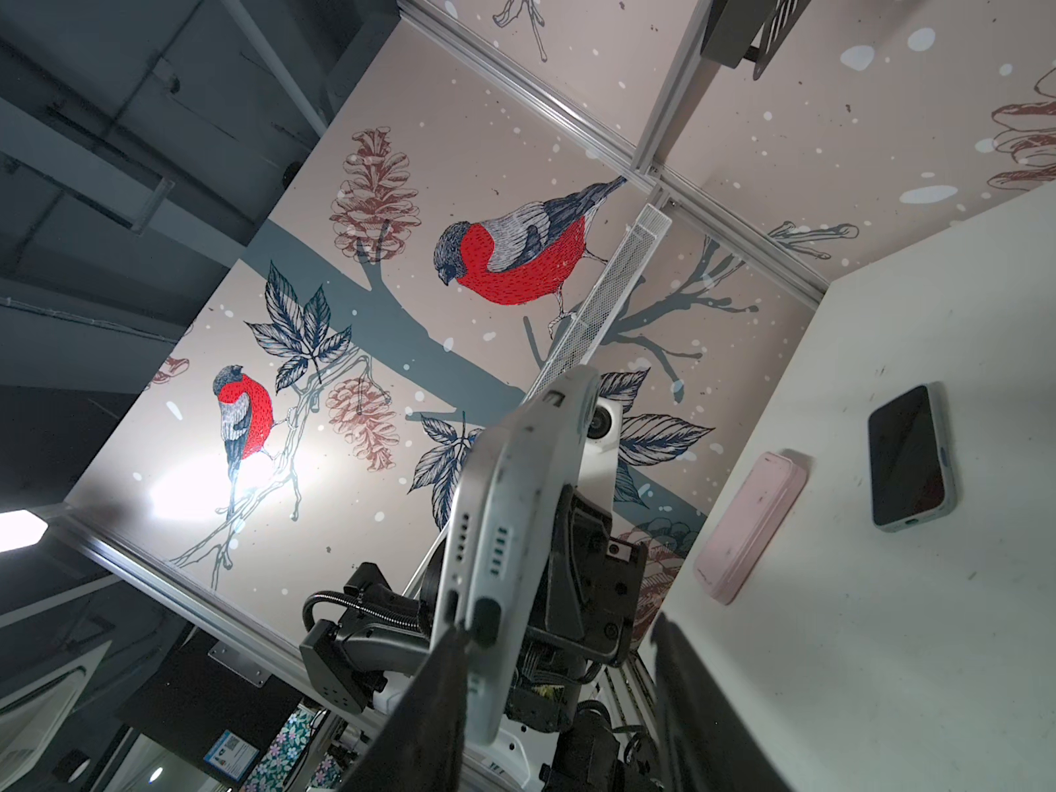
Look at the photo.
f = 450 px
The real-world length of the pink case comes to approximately 19.8 centimeters.
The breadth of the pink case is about 7.2 centimeters.
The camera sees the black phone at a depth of 42.1 centimeters.
